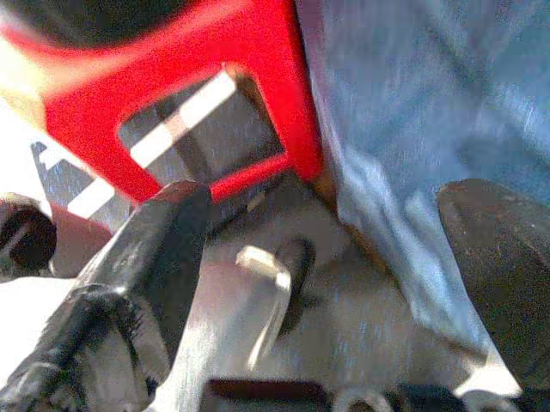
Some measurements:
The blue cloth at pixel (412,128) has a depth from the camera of 239 millimetres.
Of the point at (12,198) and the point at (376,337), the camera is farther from the point at (376,337).
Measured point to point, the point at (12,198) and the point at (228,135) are 408 millimetres apart.
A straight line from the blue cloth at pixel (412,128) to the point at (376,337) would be 469 millimetres long.
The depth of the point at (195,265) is 84 millimetres.
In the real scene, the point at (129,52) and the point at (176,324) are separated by 292 millimetres, point to point.
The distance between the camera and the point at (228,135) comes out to 716 millimetres.
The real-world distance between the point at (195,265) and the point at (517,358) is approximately 74 millimetres.
